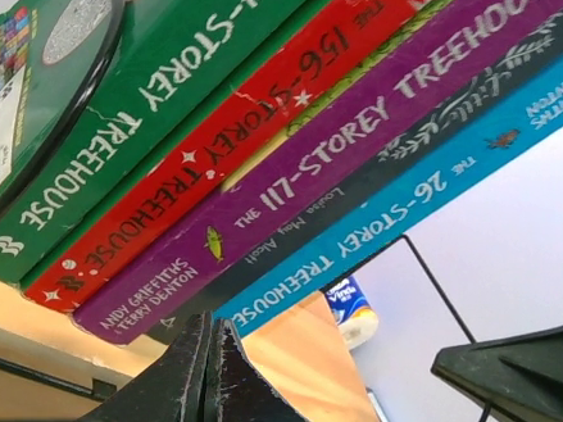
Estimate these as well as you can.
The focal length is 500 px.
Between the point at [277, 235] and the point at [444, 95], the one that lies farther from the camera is the point at [277, 235].
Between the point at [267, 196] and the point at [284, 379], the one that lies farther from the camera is the point at [284, 379].
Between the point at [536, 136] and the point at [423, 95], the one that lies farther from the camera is the point at [536, 136].
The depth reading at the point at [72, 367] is 16.0 centimetres.
